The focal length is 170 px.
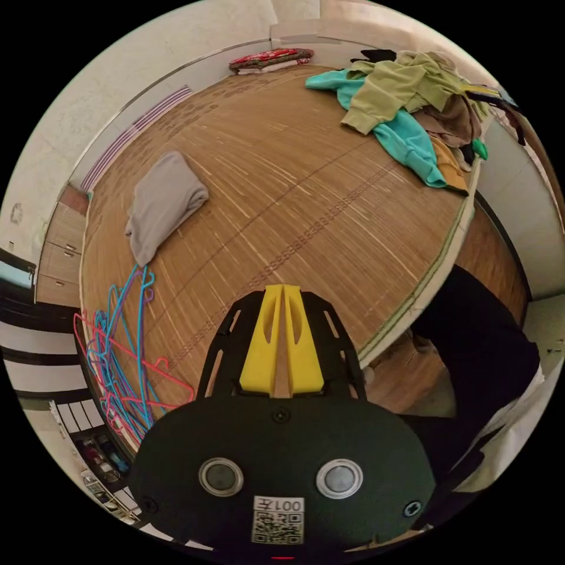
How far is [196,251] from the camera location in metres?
0.29

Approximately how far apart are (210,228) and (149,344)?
282mm

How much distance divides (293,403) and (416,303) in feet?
0.82

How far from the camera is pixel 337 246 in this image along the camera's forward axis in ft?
0.80

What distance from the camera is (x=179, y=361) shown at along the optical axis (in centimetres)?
25.7

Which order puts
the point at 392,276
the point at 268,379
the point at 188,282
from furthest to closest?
the point at 188,282, the point at 392,276, the point at 268,379

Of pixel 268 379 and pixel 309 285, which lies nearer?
pixel 268 379

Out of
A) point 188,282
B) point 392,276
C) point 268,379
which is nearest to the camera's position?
point 268,379

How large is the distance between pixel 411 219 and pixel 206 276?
0.38 metres

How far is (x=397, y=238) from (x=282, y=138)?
1.207 feet

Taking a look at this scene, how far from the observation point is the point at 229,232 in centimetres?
28.2

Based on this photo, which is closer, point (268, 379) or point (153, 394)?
point (268, 379)

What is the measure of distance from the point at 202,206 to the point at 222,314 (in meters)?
0.24

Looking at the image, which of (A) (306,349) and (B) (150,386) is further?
(B) (150,386)

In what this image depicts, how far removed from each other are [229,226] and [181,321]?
19.7 cm

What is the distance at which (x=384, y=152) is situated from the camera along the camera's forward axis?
27.3 cm

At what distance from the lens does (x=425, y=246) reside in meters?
0.21

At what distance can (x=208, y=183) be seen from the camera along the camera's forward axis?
32.3 centimetres

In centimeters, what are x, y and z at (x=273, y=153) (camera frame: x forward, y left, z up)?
(31.3, 2.7, 31.1)

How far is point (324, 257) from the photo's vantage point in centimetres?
24.3

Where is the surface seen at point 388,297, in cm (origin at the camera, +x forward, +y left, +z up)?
(21.4, -15.1, -1.5)

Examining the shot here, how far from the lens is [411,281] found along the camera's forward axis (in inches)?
8.28

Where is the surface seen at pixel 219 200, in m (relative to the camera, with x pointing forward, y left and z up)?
(0.303, 0.137, 0.179)
